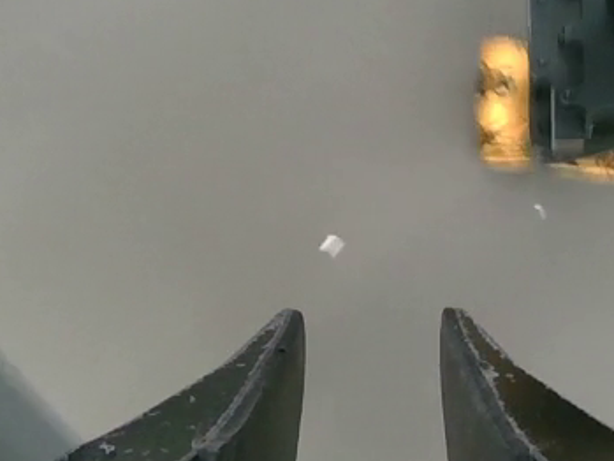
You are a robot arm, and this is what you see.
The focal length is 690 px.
Is the spot at pixel <387, 273> or is the spot at pixel <241, 440> the farther one from the camera?

The spot at pixel <387, 273>

Tell me if the spot at pixel <474, 39> is nearer to the camera than 14 cm.

No

How much is the distance from the spot at pixel <169, 319> to the spot at pixel <387, 273>? Report lengths in centimeters.

8.5 cm

what depth is the spot at pixel <196, 11> at
Report lengths in centimeters.

28.8 cm

Give the 3D distance separating the spot at pixel <196, 160> and the spot at pixel <241, 440>. Report lengths in centimeters.

20.5 cm

